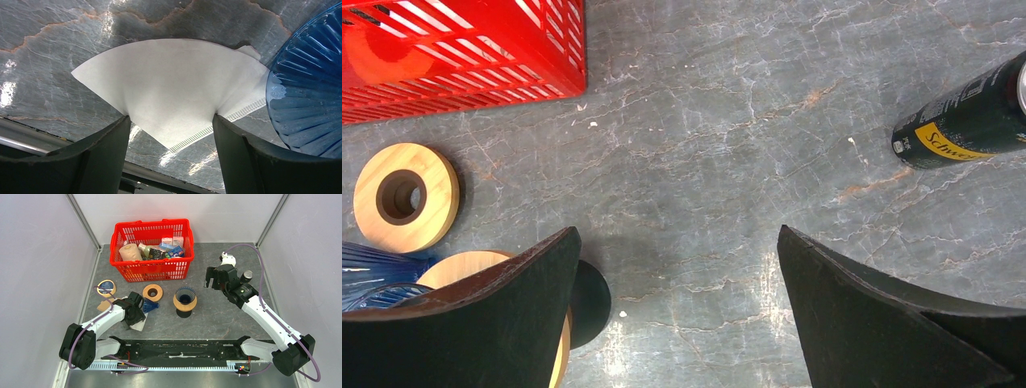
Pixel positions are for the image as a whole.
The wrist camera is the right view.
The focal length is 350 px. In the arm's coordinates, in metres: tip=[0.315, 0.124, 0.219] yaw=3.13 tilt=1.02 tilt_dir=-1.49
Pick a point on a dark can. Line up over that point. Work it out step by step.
Dark can: at (963, 121)
Going straight down, the gripper lands at: (710, 237)
Gap right in the picture ≈ 0.181 m
Gap up in the picture ≈ 0.076 m
Picture right, in the arm's axes = (cos(yaw), sin(yaw)) = (cos(3.13), sin(3.13)) = (-1.000, 0.012)
Picture up, in the arm's axes = (-sin(yaw), cos(yaw)) = (-0.012, -1.000)
Move = gap right × picture right + gap up × picture up = 0.181 × (-1.000, 0.012) + 0.076 × (-0.012, -1.000) = (-0.182, -0.074) m
New position = tip + move = (0.315, 0.124) + (-0.182, -0.074) = (0.133, 0.050) m
Length of the move = √((-0.182)² + (-0.074)²) = 0.196 m
Lined up already (within 0.02 m)? 0.196 ≥ 0.02, so no
